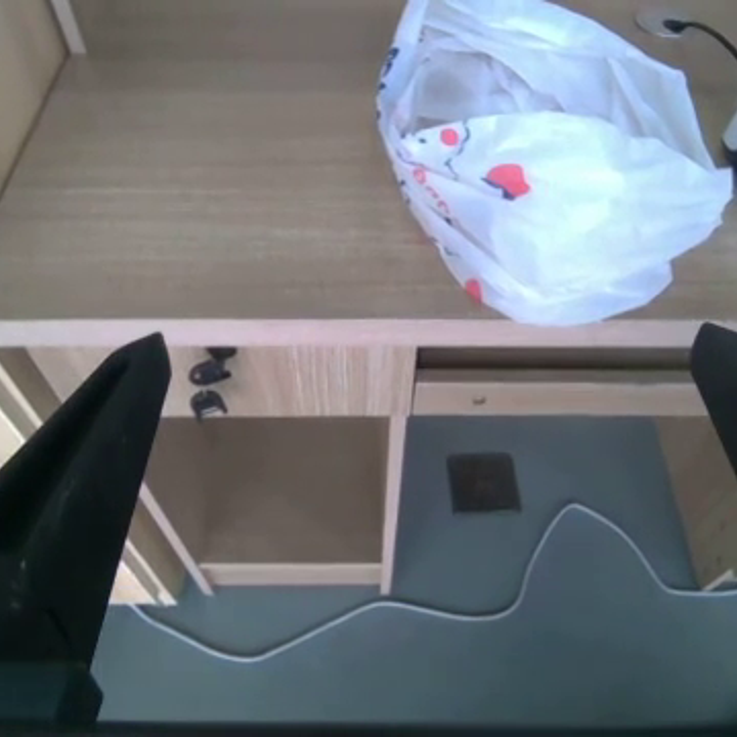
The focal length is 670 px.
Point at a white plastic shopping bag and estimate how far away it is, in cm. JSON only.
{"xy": [566, 187], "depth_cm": 37.3}
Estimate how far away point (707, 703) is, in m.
0.942
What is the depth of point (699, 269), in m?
0.479
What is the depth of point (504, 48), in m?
0.562
